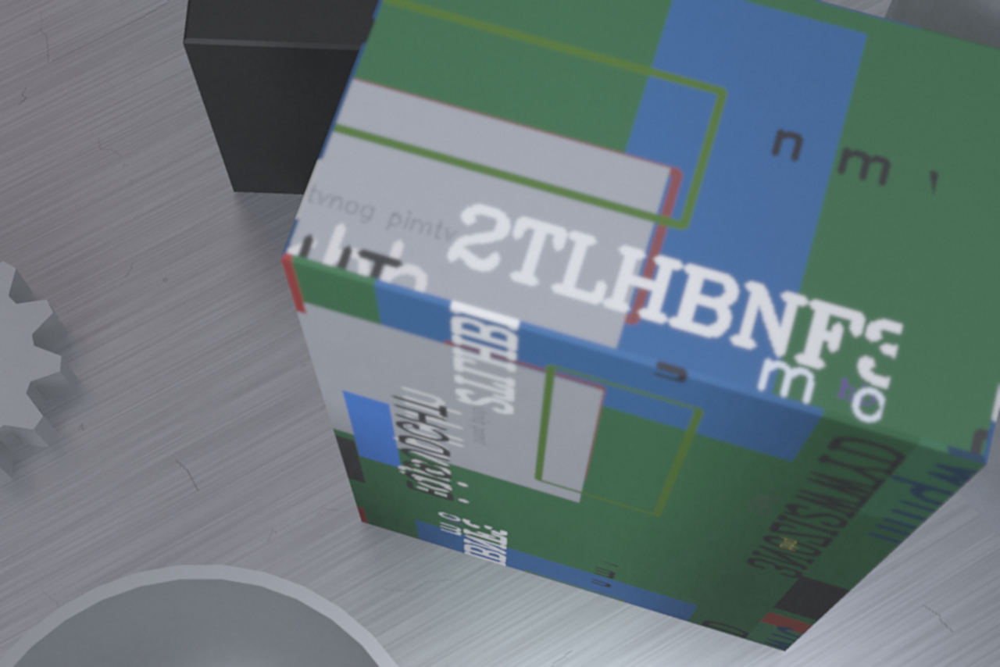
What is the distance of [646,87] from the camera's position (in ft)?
0.80

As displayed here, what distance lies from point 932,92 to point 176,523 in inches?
8.48

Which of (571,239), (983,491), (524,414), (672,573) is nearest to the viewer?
(571,239)

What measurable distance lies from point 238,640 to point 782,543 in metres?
0.13

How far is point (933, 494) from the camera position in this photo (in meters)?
0.24

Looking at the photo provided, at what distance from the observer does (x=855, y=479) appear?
24.8 cm

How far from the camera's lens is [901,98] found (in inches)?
9.57

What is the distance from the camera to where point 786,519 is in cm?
27.9

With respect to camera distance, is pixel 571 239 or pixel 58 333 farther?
pixel 58 333

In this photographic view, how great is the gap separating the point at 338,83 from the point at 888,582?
17.0 centimetres

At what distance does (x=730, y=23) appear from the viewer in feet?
0.81

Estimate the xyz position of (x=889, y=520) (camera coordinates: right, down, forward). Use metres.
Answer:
(0.062, 0.030, 0.262)

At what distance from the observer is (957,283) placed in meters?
0.23

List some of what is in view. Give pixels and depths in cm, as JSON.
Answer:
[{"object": "box", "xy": [658, 292], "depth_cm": 23.2}]

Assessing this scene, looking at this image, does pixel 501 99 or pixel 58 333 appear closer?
pixel 501 99

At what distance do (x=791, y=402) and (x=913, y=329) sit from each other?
21mm

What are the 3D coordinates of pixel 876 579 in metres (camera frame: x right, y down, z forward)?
(0.087, 0.057, 0.384)

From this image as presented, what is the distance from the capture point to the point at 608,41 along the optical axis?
0.25 meters
